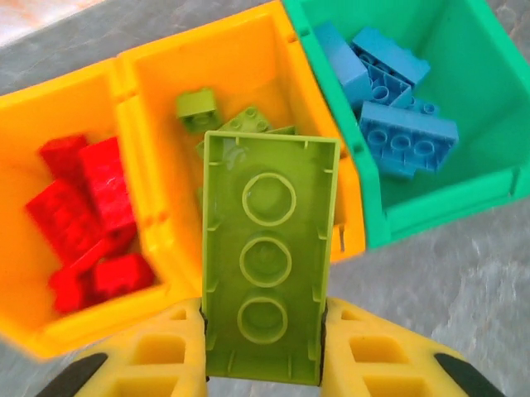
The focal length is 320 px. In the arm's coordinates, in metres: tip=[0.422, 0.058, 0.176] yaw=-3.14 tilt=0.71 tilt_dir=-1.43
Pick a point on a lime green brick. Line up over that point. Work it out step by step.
Lime green brick: pixel (269, 257)
Where the gripper would land: (269, 317)
Offset right in the image ≈ 0.001 m
Offset up in the image ≈ 0.016 m
Image right, in the arm's axes = (cos(yaw), sin(yaw)) = (cos(-3.14), sin(-3.14)) = (-1.000, -0.002)
Image up, in the arm's axes = (-sin(yaw), cos(yaw)) = (0.002, -1.000)
Move = offset right × image right + offset up × image up = 0.001 × (-1.000, -0.002) + 0.016 × (0.002, -1.000) = (-0.001, -0.016) m
Goal = tip + move = (0.422, 0.058) + (-0.001, -0.016) = (0.421, 0.042) m
Distance to move = √((-0.001)² + (-0.016)²) = 0.016 m
Lined up before the move (within 0.02 m)? 0.016 < 0.02, so yes
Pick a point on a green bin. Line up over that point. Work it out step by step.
Green bin: pixel (497, 190)
Where the gripper would land: (269, 317)
Offset right in the image ≈ 0.140 m
Offset up in the image ≈ 0.068 m
Image right, in the arm's axes = (cos(yaw), sin(yaw)) = (cos(-3.14), sin(-3.14)) = (-1.000, -0.002)
Image up, in the arm's axes = (-sin(yaw), cos(yaw)) = (0.002, -1.000)
Move = offset right × image right + offset up × image up = 0.140 × (-1.000, -0.002) + 0.068 × (0.002, -1.000) = (-0.140, -0.068) m
Goal = tip + move = (0.422, 0.058) + (-0.140, -0.068) = (0.282, -0.010) m
Distance to move = √((-0.140)² + (-0.068)²) = 0.156 m
Lined up before the move (within 0.02 m)? 0.156 ≥ 0.02, so no
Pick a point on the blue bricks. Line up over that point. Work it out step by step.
Blue bricks: pixel (406, 141)
Where the gripper would land: (269, 317)
Offset right in the image ≈ 0.081 m
Offset up in the image ≈ 0.102 m
Image right, in the arm's axes = (cos(yaw), sin(yaw)) = (cos(-3.14), sin(-3.14)) = (-1.000, -0.002)
Image up, in the arm's axes = (-sin(yaw), cos(yaw)) = (0.002, -1.000)
Move = offset right × image right + offset up × image up = 0.081 × (-1.000, -0.002) + 0.102 × (0.002, -1.000) = (-0.081, -0.102) m
Goal = tip + move = (0.422, 0.058) + (-0.081, -0.102) = (0.341, -0.044) m
Distance to move = √((-0.081)² + (-0.102)²) = 0.130 m
Lined up before the move (within 0.02 m)? 0.130 ≥ 0.02, so no
